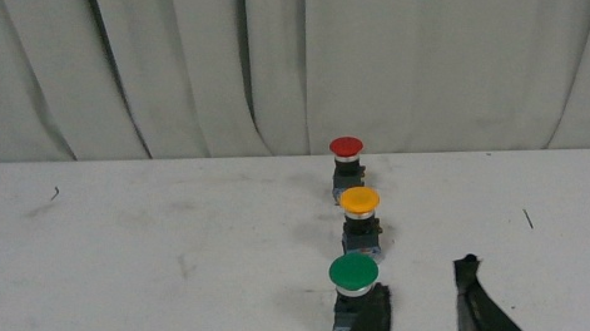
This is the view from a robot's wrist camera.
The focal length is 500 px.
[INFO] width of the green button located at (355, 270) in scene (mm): 37
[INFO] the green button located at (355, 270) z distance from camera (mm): 389
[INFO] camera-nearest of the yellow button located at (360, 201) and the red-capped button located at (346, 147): yellow button
